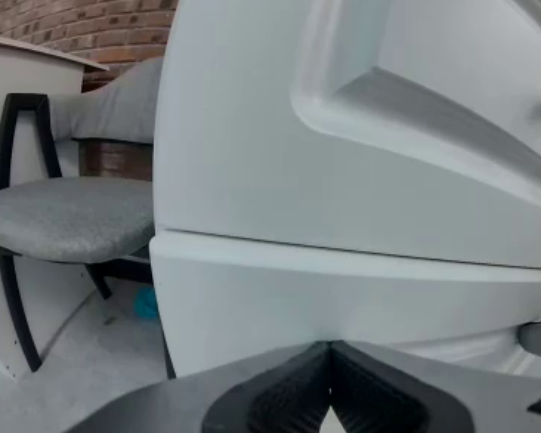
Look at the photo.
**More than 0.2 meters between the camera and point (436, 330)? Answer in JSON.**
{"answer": false}

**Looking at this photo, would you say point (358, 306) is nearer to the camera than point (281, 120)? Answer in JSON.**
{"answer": false}

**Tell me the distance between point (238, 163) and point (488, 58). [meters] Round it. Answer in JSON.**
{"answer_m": 0.12}

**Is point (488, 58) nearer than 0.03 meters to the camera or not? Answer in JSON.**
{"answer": false}

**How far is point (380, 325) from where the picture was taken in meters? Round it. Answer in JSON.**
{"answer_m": 0.10}

